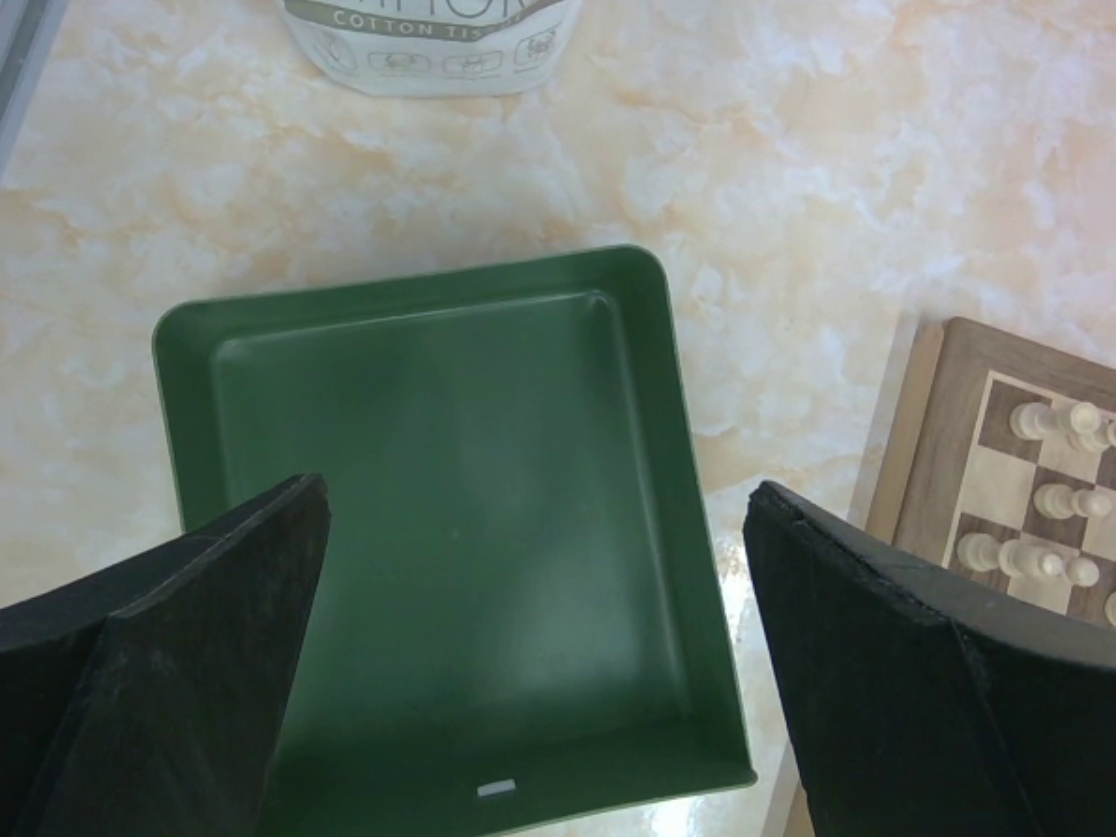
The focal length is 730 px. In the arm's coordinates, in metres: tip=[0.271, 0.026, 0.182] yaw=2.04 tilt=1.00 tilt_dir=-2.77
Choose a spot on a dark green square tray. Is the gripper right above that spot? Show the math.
Dark green square tray: at (519, 631)
Spot straight below the gripper: (479, 499)
Gap right in the image ≈ 0.017 m
Gap up in the image ≈ -0.056 m
Image right, in the arm's axes = (cos(yaw), sin(yaw)) = (cos(2.04), sin(2.04)) = (-0.452, 0.892)
Image up, in the arm's axes = (-sin(yaw), cos(yaw)) = (-0.892, -0.452)
Move = gap right * image right + gap up * image up = 0.017 * (-0.452, 0.892) + (-0.056) * (-0.892, -0.452) = (0.042, 0.040) m
Target = tip + move = (0.271, 0.026) + (0.042, 0.040) = (0.313, 0.066) m
Length of the move = sqrt(0.042^2 + 0.040^2) = 0.058 m
Lined up (within 0.02 m)? 0.058 >= 0.02, so no
